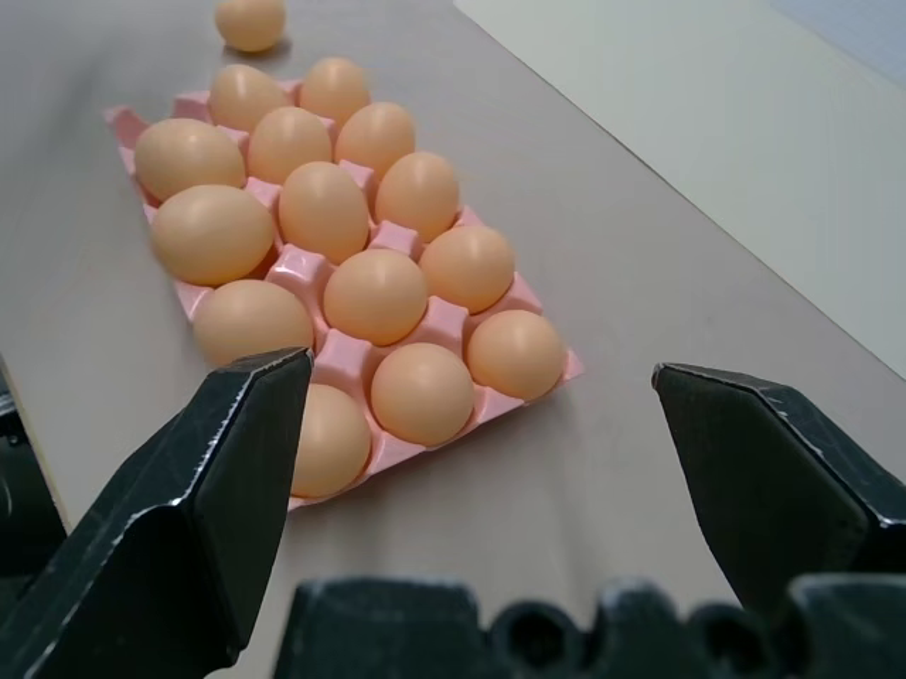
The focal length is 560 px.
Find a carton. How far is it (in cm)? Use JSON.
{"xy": [128, 119], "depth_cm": 27.5}
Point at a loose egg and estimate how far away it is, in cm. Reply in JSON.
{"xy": [249, 23], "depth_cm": 35.8}
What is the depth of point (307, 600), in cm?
4.8
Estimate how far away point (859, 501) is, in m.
0.06
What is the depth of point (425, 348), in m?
0.21
